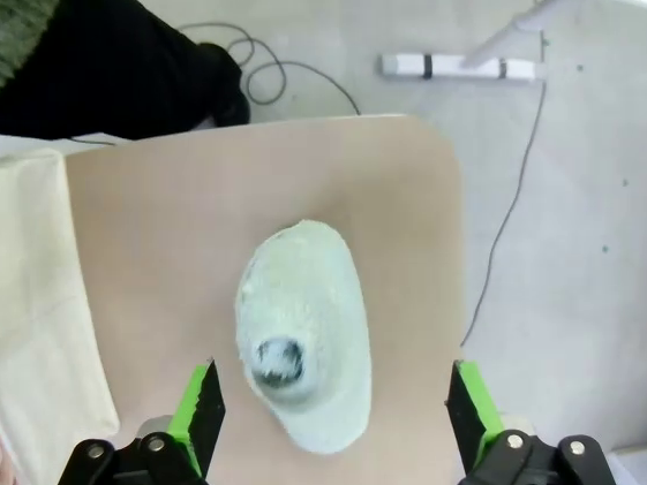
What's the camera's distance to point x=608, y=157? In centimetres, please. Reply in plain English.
It's 113.2 cm away.

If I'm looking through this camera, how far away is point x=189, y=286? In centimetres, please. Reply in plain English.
Close to 32.4 cm.

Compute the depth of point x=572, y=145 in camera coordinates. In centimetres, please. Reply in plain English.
About 113.4 cm.

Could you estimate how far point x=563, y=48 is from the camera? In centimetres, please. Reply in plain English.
It's about 108.2 cm away.

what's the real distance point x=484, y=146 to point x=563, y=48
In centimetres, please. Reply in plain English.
roughly 45.0 cm

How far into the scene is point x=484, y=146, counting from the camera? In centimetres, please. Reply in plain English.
Around 116.0 cm.

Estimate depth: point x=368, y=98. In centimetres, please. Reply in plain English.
About 116.0 cm.

